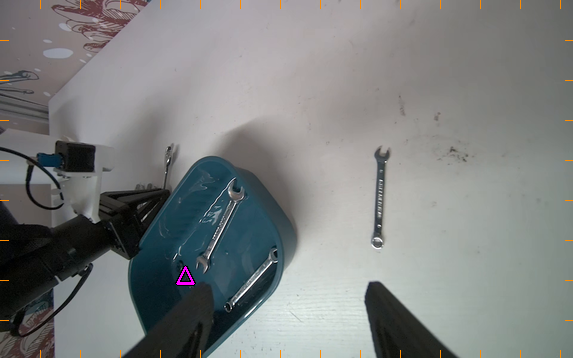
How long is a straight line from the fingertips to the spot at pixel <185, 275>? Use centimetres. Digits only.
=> 29.8
